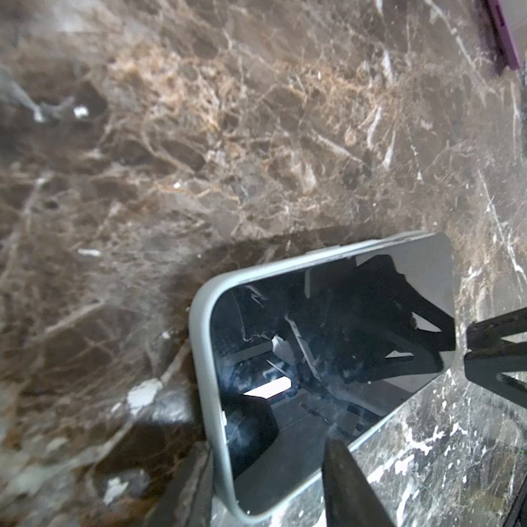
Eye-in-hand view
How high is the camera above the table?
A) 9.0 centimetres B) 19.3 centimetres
A
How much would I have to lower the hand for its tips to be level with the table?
1.6 centimetres
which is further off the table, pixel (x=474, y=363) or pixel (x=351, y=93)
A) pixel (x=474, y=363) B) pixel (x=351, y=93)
A
